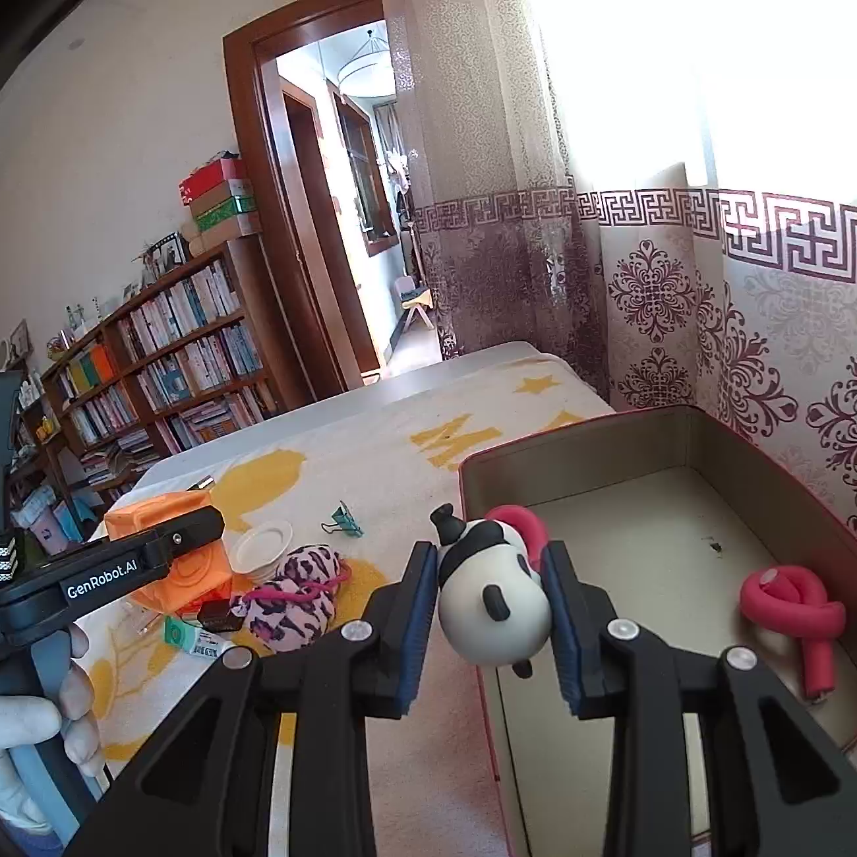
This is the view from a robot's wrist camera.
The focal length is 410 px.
Before I do anything, I need to know how wide the black-and-white panda toy @ (493, 608) is. (Unit: cm) 2.6
Distance between the red cardboard box @ (218, 171) and the black-and-white panda toy @ (493, 608) please
(Unit: cm) 160.4
between the red cardboard box @ (218, 171) and the black-and-white panda toy @ (493, 608) which is further from camera red cardboard box
